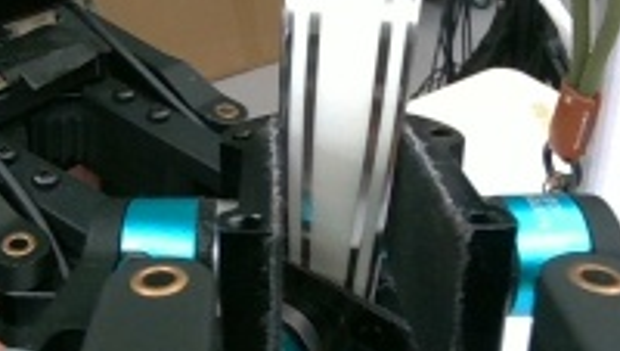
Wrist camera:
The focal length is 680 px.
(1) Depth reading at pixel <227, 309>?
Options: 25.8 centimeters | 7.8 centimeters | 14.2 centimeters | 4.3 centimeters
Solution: 7.8 centimeters
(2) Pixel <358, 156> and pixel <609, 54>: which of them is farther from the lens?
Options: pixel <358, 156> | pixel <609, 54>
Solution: pixel <609, 54>
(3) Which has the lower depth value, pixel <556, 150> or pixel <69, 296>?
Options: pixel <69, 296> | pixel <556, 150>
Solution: pixel <69, 296>
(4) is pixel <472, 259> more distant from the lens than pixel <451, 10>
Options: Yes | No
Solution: No
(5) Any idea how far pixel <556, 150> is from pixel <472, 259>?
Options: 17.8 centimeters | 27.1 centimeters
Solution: 27.1 centimeters
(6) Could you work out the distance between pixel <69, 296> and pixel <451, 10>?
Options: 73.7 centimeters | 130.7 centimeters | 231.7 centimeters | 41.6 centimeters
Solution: 130.7 centimeters
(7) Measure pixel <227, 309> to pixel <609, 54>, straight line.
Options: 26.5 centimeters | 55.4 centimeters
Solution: 26.5 centimeters
